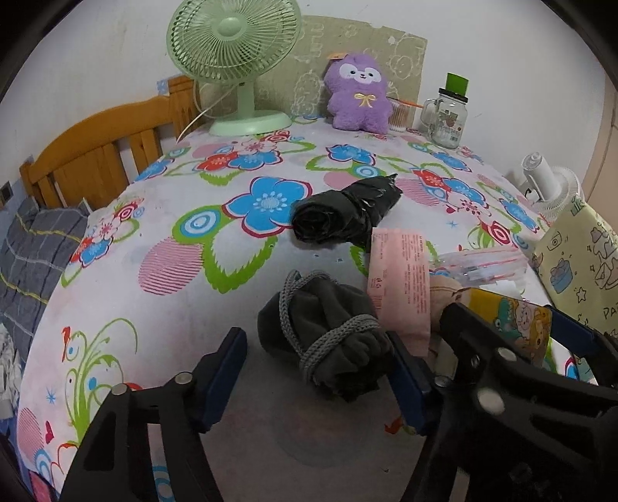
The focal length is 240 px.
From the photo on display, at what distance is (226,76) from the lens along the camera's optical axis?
0.271 metres

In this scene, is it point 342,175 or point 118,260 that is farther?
point 342,175

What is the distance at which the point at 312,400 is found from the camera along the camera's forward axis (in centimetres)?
10.5

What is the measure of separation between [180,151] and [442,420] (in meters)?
0.455

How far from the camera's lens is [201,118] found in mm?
471

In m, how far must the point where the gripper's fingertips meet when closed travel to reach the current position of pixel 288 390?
0.036

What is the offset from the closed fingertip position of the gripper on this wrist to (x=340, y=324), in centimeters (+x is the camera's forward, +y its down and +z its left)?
(-3.6, -1.3, -1.2)

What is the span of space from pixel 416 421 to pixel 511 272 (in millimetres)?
172

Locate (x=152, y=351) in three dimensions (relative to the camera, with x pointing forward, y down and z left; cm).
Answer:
(11.2, 4.8, 9.4)

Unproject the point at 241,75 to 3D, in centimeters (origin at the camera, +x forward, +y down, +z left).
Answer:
(27.9, -31.8, 11.4)

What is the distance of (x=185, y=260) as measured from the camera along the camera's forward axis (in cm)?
16.2

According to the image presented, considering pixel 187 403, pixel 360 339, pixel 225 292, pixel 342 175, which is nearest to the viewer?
pixel 187 403

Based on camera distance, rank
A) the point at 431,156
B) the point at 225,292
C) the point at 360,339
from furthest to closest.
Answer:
the point at 431,156
the point at 225,292
the point at 360,339

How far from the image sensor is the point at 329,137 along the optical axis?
370 millimetres

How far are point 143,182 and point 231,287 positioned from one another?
24.7 centimetres

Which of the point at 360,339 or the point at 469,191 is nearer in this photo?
the point at 360,339

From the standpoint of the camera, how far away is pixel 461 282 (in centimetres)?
14.3

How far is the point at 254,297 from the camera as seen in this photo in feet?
0.474

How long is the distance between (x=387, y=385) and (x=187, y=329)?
0.386 ft

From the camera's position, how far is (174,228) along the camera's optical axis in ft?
0.610

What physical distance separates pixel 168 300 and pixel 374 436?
0.147 meters

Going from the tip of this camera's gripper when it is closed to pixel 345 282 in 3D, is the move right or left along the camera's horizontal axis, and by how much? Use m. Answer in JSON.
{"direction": "right", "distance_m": 0.023}

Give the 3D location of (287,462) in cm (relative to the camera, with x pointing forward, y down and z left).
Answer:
(8.3, 8.9, 1.1)

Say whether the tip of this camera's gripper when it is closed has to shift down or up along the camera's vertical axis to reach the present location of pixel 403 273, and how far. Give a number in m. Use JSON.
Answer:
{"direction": "up", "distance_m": 0.032}

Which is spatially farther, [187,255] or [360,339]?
[187,255]

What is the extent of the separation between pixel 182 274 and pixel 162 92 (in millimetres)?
591

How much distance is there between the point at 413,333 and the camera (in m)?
0.116
